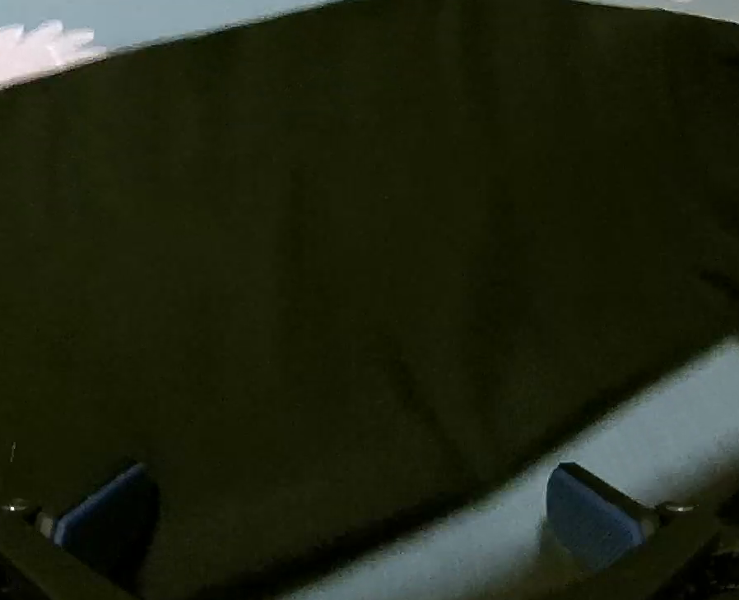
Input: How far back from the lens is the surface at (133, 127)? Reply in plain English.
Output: The z-distance from the camera to the surface at (133, 127) is 21.7 cm.
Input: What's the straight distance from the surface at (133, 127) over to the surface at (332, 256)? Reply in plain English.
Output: The estimated distance from the surface at (332, 256) to the surface at (133, 127) is 9.7 cm.
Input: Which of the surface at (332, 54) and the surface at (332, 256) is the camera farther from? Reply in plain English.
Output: Of the surface at (332, 54) and the surface at (332, 256), the one farther from the camera is the surface at (332, 54).
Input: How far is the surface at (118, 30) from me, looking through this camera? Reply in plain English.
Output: The surface at (118, 30) has a depth from the camera of 28.4 cm.
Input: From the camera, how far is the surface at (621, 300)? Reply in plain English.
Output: From the viewpoint of this photo, the surface at (621, 300) is 21.0 cm away.
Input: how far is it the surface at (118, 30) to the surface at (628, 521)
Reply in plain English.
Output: The straight-line distance between the surface at (118, 30) and the surface at (628, 521) is 31.8 cm.
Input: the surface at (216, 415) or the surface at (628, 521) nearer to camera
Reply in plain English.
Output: The nearer to the camera, of the surface at (216, 415) and the surface at (628, 521), is the surface at (628, 521).
